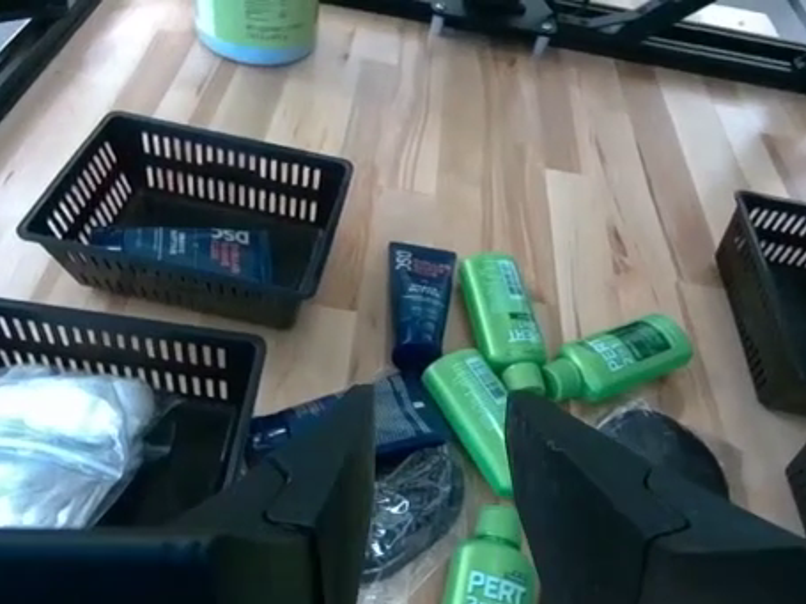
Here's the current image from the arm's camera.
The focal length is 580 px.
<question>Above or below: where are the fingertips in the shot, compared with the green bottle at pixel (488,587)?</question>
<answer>above</answer>
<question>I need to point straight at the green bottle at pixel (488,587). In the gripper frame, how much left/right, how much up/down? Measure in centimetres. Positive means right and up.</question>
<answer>[3.2, -13.6]</answer>
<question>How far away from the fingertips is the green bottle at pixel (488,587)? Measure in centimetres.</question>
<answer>17.0</answer>
